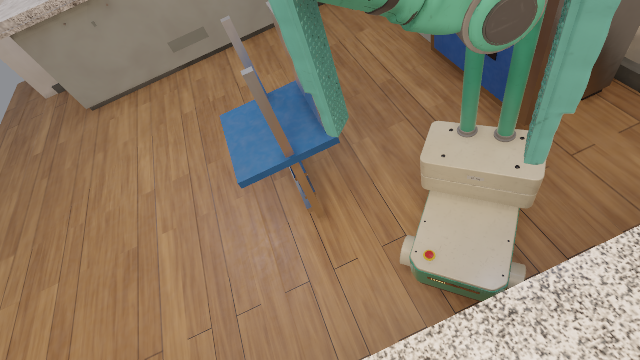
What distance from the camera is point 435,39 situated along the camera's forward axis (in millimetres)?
2182

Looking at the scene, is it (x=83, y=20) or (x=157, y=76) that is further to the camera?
(x=157, y=76)

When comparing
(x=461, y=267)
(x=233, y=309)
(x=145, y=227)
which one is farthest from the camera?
(x=145, y=227)

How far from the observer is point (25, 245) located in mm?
2358

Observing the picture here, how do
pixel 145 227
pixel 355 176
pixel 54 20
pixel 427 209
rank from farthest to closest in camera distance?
pixel 54 20 > pixel 145 227 > pixel 355 176 > pixel 427 209

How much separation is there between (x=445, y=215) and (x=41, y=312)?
7.497 ft

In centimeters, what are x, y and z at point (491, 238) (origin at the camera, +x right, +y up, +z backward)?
(66.8, -22.8, -133.7)

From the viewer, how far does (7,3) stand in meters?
2.739

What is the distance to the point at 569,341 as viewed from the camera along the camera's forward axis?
1.665 feet

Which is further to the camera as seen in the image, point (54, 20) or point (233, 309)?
point (54, 20)

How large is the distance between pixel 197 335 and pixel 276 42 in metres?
2.454

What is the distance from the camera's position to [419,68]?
2370 millimetres

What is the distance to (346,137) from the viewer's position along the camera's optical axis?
2165 mm

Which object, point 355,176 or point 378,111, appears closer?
point 355,176

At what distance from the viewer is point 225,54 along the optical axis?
3198 mm

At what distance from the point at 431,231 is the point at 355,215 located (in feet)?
1.580

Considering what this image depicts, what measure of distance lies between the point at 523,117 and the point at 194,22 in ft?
8.750

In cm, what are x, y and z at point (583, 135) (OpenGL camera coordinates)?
(133.6, 22.6, -174.1)

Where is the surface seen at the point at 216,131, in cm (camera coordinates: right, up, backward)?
(-76.8, 36.0, -254.9)

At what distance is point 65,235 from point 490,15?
2.744 metres

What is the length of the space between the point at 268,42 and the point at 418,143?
6.086ft

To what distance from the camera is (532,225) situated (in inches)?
60.77

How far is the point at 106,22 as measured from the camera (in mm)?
2754
